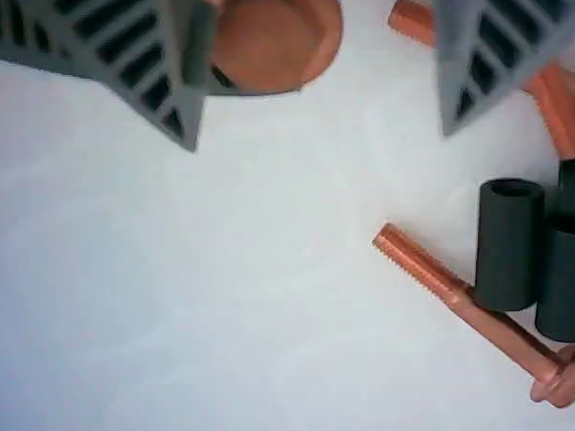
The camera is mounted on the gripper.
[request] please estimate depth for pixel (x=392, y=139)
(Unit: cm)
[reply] 24.2 cm
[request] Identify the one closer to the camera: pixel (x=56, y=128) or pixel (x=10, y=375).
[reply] pixel (x=10, y=375)
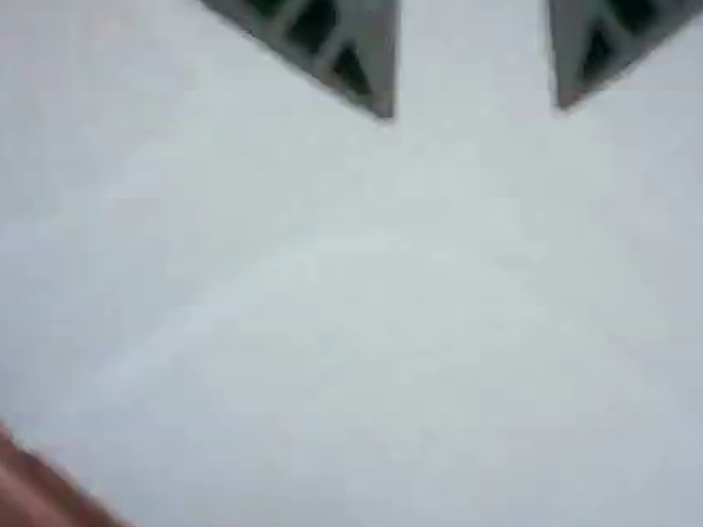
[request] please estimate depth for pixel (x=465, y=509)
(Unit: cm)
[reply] 22.4 cm
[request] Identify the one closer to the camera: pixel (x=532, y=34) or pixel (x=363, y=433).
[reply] pixel (x=532, y=34)
